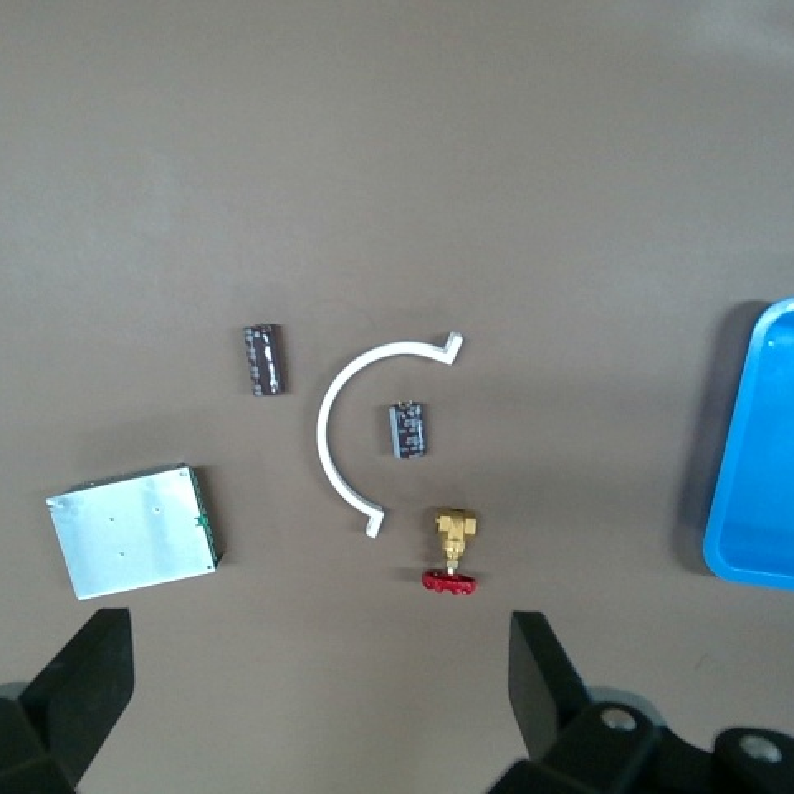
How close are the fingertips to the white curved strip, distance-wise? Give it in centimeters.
The fingertips are 42cm from the white curved strip.
